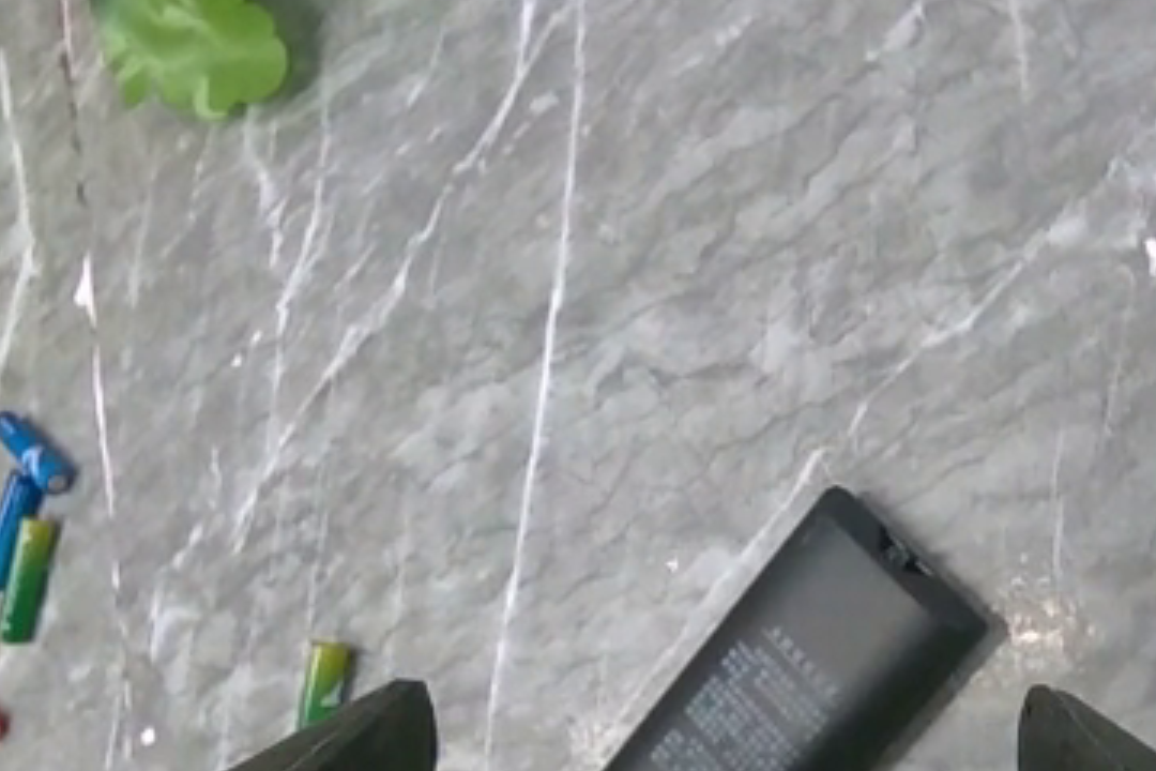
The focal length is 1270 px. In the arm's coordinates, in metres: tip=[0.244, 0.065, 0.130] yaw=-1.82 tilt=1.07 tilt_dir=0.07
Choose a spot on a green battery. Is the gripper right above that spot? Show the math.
Green battery: at (40, 534)
Spot straight below the gripper: (1059, 707)
Gap right in the picture ≈ -0.349 m
Gap up in the picture ≈ 0.055 m
Picture right, in the arm's axes = (cos(yaw), sin(yaw)) = (cos(-1.82), sin(-1.82)) = (-0.247, -0.969)
Picture up, in the arm's axes = (-sin(yaw), cos(yaw)) = (0.969, -0.247)
Move = gap right × picture right + gap up × picture up = -0.349 × (-0.247, -0.969) + 0.055 × (0.969, -0.247) = (0.139, 0.325) m
Goal = tip + move = (0.244, 0.065) + (0.139, 0.325) = (0.383, 0.390) m
Distance to move = √(0.139² + 0.325²) = 0.353 m
Lined up (within 0.02 m)? 0.353 ≥ 0.02, so no
